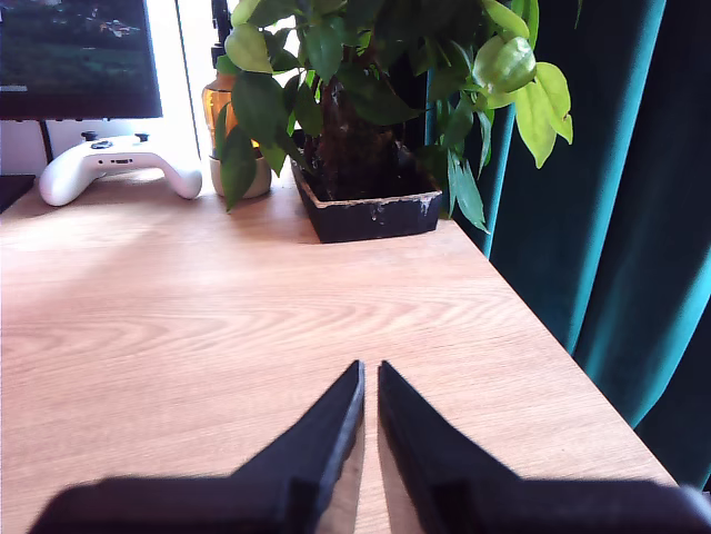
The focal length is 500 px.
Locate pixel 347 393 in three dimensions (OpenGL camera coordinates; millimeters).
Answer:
(-3, -27, -109)

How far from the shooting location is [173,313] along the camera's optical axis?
14.59 inches

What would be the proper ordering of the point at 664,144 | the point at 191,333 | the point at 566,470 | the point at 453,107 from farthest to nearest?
the point at 664,144
the point at 453,107
the point at 191,333
the point at 566,470

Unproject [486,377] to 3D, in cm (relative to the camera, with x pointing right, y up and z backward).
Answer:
(7.8, -7.0, -31.9)

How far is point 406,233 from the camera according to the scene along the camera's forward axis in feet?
1.573

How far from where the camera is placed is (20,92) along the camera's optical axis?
39.5 centimetres

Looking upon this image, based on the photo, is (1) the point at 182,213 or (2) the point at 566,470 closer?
(2) the point at 566,470

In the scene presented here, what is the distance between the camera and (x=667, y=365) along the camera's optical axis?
2.194ft

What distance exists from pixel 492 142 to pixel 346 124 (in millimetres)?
174

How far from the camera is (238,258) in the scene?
438mm

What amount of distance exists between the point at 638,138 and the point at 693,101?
71mm

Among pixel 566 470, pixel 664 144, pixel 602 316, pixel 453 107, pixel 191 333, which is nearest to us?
pixel 566 470

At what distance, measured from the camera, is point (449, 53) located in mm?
418

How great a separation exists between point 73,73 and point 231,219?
0.176 m

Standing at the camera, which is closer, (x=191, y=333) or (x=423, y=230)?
(x=191, y=333)

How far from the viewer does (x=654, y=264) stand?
24.49 inches

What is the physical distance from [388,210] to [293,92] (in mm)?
131

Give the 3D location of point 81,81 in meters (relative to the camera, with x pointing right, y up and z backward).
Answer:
(-0.219, 0.145, -0.397)

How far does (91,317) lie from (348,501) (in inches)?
12.78

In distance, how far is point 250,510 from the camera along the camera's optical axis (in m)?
0.053

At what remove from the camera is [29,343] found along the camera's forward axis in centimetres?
33.8

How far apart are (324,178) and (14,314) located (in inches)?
11.11

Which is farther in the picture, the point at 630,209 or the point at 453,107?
the point at 630,209
